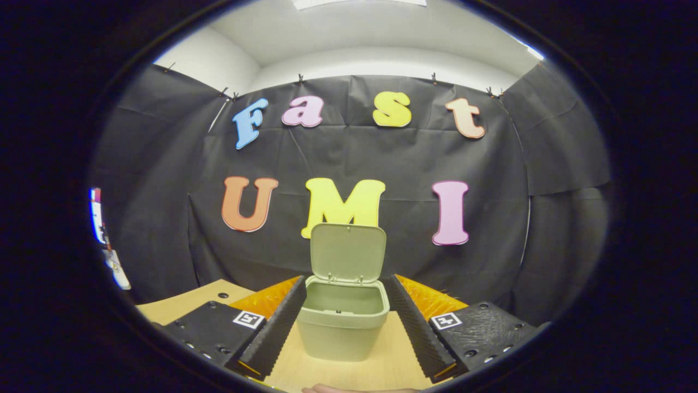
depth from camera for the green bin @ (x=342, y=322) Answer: It's 0.256 metres away.
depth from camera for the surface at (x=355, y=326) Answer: It's 0.255 metres away.
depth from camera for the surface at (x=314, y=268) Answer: It's 0.443 metres away.
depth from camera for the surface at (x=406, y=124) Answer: It's 0.724 metres away.
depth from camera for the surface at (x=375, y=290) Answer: It's 0.426 metres away.
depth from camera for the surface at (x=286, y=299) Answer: It's 0.098 metres away.
